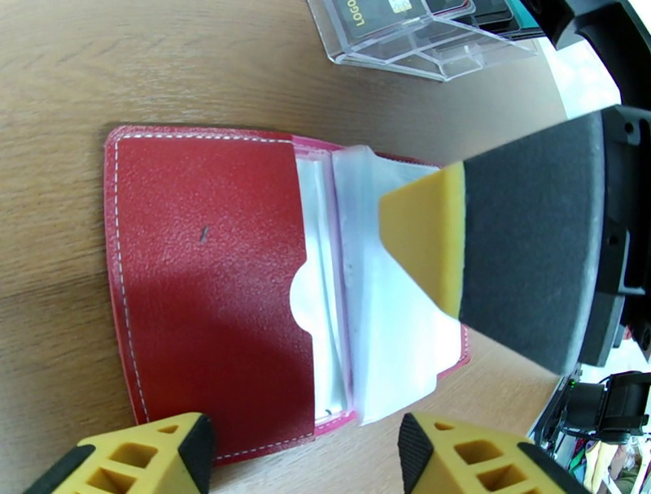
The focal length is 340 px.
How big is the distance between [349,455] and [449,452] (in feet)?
0.230

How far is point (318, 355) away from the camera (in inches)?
4.31

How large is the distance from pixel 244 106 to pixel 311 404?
0.101 metres

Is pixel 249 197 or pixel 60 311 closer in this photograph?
pixel 60 311

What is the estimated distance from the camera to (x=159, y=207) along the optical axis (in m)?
0.084

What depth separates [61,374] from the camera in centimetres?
7.0

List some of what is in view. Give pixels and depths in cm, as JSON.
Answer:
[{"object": "pale pockets", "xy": [382, 341], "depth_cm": 11.9}, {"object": "table", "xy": [122, 65], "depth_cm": 8.0}, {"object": "card holder", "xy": [203, 301], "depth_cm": 8.9}]

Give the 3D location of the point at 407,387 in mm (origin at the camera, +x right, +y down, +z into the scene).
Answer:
(39, 53, 127)

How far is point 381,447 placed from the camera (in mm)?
131

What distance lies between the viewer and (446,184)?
0.224ft

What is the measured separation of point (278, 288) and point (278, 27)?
0.326ft

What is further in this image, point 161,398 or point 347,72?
point 347,72

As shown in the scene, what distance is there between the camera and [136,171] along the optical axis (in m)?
0.081

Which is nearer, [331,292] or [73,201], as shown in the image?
[73,201]

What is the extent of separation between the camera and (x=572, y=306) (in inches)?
2.03

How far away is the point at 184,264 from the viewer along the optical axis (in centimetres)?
8.7

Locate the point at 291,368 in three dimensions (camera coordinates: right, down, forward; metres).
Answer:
(-0.006, 0.035, 0.103)

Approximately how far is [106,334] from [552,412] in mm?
406
